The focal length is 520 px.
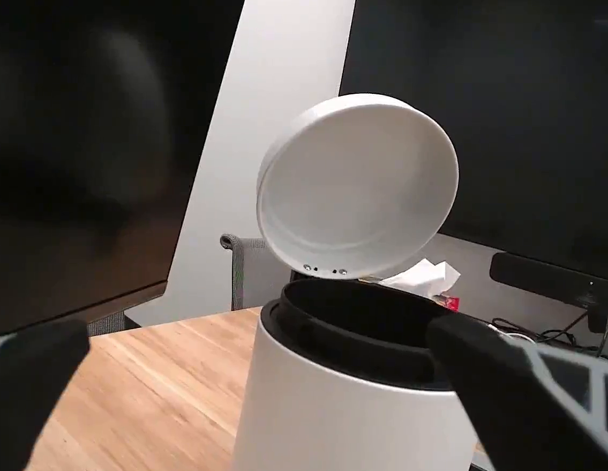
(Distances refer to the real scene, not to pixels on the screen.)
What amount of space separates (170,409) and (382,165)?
422 mm

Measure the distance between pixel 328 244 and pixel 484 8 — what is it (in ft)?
3.581

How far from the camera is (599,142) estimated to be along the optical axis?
1154 millimetres

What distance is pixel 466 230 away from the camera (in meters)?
1.357

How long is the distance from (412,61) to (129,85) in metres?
1.273

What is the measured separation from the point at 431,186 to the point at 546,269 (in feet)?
2.929

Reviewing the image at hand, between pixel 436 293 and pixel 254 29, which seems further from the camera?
pixel 254 29

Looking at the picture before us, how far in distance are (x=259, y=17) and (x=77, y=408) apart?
1725 millimetres

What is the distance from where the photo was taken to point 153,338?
862mm

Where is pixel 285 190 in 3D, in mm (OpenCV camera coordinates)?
(-14, -38, 452)

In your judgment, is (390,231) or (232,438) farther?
(232,438)

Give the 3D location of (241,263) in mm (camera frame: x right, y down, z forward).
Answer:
(-137, 67, 1180)

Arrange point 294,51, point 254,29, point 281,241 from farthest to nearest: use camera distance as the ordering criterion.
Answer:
point 254,29 > point 294,51 > point 281,241

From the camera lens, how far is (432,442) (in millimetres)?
311

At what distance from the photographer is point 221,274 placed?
2.096 m

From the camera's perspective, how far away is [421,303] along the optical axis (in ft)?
1.438

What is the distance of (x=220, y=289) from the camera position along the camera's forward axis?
2096 mm

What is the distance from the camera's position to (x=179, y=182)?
0.395m

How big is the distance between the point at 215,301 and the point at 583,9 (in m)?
1.613

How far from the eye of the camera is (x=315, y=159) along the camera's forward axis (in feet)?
1.457

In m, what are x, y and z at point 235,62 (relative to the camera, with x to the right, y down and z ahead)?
(-0.266, -0.696, 2.039)

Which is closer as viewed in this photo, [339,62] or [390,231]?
[390,231]

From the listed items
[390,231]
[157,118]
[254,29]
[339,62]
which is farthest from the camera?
[254,29]
